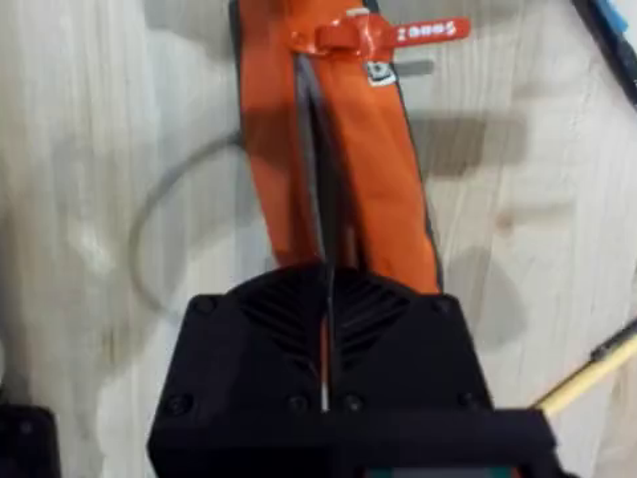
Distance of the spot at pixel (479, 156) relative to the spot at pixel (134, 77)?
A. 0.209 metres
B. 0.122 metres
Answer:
A
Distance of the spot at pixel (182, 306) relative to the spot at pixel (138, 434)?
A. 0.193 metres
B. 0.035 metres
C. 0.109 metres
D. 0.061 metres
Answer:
C
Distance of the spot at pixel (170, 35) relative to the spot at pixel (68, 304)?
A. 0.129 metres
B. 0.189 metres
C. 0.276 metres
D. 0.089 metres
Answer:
B
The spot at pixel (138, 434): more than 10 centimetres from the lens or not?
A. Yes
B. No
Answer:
A
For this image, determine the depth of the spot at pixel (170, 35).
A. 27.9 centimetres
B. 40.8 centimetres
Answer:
A
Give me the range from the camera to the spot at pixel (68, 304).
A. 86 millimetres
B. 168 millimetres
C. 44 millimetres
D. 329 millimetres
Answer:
D
